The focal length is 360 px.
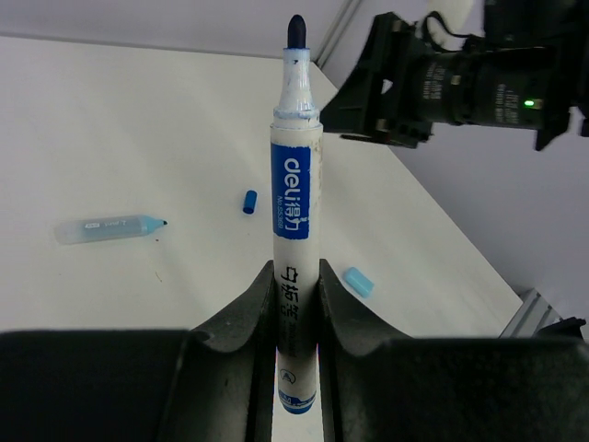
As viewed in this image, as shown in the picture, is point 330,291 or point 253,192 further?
point 253,192

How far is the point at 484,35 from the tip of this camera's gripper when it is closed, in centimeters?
21.7

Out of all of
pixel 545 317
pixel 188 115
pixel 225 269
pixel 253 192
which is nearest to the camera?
pixel 225 269

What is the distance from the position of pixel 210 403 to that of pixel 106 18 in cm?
68.8

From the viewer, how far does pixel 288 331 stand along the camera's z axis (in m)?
0.122

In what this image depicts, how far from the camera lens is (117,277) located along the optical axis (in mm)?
354

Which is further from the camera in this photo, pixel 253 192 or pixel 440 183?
pixel 440 183

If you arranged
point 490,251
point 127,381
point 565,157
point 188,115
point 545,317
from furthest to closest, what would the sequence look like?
point 490,251 > point 545,317 > point 565,157 > point 188,115 > point 127,381

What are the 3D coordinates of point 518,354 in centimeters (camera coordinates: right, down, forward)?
(2.0, 1.2, 3.3)

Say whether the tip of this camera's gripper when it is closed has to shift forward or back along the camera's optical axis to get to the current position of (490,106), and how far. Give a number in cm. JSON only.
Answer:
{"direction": "forward", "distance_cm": 11.3}

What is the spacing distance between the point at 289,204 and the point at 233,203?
15.35 inches

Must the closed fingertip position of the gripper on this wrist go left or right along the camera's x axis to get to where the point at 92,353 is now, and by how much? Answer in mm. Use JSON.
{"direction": "left", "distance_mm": 18}

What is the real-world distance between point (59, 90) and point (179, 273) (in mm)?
298

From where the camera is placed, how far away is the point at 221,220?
1.499 feet

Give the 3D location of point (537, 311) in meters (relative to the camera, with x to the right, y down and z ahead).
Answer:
(0.451, 0.170, 0.678)

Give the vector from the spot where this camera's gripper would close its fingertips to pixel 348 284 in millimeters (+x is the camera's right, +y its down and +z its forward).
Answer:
(68, 66, 342)

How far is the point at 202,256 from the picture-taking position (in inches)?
16.29

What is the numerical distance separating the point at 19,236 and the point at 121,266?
9.2 centimetres

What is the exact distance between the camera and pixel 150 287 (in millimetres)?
364

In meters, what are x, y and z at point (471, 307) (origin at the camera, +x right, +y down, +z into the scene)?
(0.285, 0.141, 0.594)

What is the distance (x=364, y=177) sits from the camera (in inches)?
26.72

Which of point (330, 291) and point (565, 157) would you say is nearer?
point (330, 291)

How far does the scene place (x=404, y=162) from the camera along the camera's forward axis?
851 mm

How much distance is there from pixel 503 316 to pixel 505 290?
0.072 m

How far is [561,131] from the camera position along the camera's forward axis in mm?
257

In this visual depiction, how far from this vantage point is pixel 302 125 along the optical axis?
95 mm

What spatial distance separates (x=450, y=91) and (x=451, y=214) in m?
0.578
